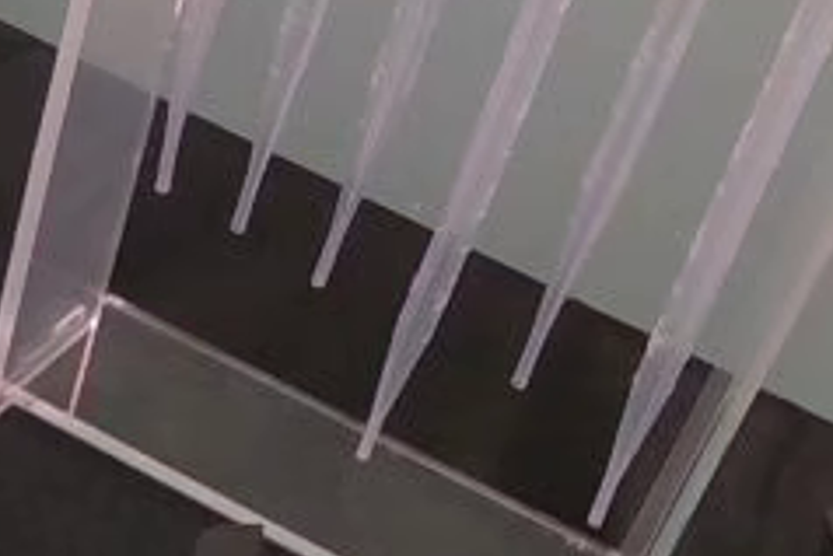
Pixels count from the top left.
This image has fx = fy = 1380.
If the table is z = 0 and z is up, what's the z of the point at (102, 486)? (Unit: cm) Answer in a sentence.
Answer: It's 0.0 centimetres up.
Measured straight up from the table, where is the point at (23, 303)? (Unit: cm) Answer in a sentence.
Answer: Its height is 3.1 centimetres.
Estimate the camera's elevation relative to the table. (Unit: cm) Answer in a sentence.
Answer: The camera is at 23.4 centimetres.
